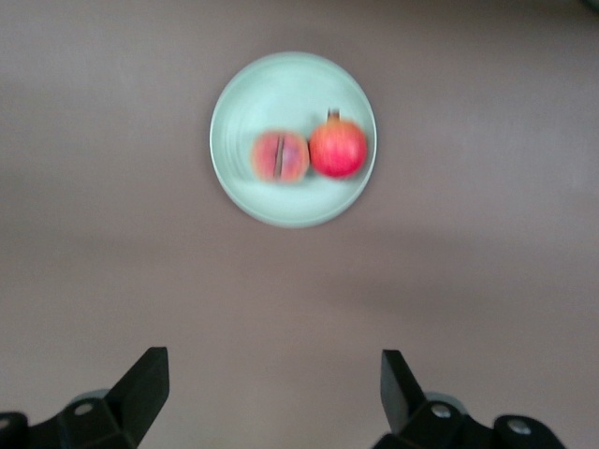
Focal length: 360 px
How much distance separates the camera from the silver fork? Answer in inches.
no silver fork in this image

